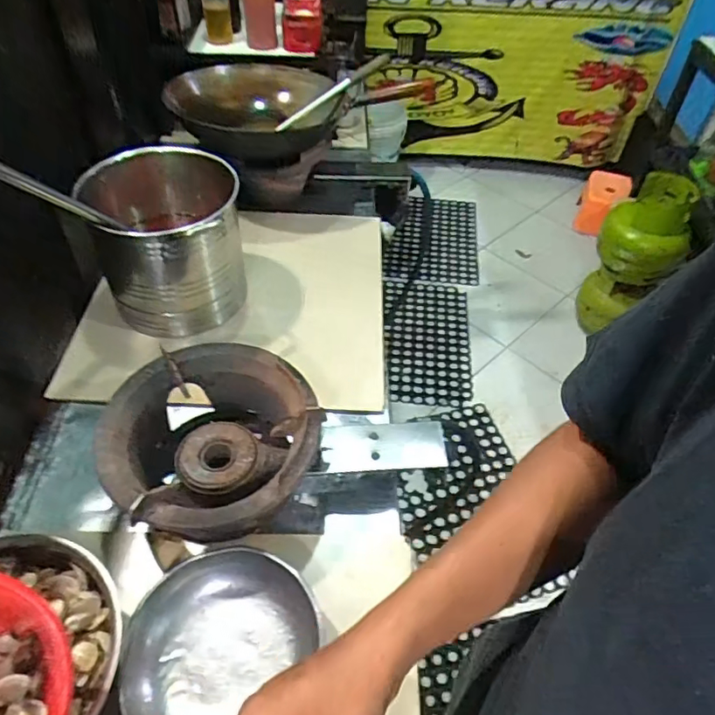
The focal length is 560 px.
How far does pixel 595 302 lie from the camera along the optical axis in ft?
6.677

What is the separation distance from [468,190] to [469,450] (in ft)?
4.675

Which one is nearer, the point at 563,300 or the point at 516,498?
the point at 516,498

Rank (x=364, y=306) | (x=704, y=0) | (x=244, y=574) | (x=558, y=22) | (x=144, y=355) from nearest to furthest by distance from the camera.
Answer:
(x=244, y=574) → (x=144, y=355) → (x=364, y=306) → (x=704, y=0) → (x=558, y=22)

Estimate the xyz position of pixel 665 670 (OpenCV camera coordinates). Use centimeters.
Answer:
(11.1, 11.3, 20.2)

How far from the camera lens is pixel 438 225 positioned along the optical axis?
2388 millimetres

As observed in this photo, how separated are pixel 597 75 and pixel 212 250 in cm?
222.7

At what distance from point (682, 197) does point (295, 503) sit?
5.109ft

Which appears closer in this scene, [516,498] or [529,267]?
[516,498]

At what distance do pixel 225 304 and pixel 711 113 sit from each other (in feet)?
6.116

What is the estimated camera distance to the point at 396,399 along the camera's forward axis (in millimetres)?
1854

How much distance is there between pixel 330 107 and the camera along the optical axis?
1349mm

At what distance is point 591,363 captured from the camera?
36.9cm

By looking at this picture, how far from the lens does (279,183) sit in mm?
1382

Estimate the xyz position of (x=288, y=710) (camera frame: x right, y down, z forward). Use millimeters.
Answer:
(-38, 192, 305)

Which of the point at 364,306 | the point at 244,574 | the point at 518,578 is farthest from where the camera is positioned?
the point at 364,306

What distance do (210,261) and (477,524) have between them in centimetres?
83.3

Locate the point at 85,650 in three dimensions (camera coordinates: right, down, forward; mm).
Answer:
(-320, 344, 658)

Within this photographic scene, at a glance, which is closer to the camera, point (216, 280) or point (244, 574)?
point (244, 574)

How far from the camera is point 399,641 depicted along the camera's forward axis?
1.074ft

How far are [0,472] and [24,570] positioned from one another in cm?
25.2

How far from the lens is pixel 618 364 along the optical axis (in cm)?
35.1

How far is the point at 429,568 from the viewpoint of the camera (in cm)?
35.8
